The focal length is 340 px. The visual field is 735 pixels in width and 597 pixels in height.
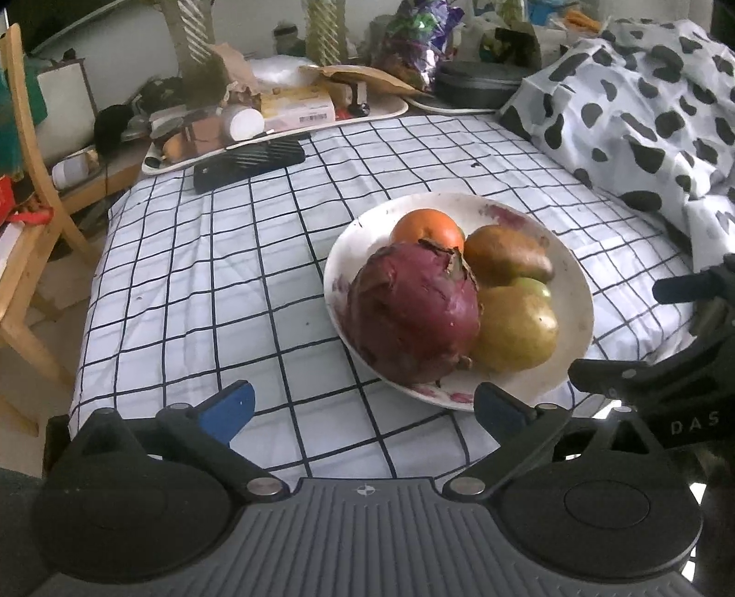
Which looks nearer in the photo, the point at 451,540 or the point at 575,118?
the point at 451,540

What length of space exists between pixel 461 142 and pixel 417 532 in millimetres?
481

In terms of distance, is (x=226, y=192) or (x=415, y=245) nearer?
(x=415, y=245)

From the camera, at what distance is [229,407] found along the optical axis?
114 mm

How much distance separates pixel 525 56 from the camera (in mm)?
527

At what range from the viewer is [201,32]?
40.0cm

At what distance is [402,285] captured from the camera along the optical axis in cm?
15.9

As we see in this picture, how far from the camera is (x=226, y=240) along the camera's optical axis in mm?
315

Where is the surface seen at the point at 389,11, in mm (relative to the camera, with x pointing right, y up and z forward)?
(70, 893, 788)

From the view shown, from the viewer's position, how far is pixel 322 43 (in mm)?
481

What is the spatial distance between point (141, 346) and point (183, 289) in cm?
6.5

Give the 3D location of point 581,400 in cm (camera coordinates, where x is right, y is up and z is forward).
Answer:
(15.5, -7.3, 20.5)

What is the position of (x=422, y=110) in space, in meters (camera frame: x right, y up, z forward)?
(0.090, 0.310, 0.501)

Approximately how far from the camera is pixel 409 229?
0.721 ft

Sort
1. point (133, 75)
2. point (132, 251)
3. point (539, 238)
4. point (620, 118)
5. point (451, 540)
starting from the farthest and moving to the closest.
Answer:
point (133, 75)
point (620, 118)
point (132, 251)
point (539, 238)
point (451, 540)

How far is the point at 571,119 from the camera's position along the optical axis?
388mm

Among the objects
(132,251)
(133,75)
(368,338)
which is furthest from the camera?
(133,75)

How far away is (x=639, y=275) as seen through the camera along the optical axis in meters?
0.276

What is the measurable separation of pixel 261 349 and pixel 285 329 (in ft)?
0.077

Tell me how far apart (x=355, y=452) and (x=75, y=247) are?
90.6 centimetres

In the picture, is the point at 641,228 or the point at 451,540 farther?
the point at 641,228

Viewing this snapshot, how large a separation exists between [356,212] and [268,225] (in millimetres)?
88

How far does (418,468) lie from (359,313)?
99 mm
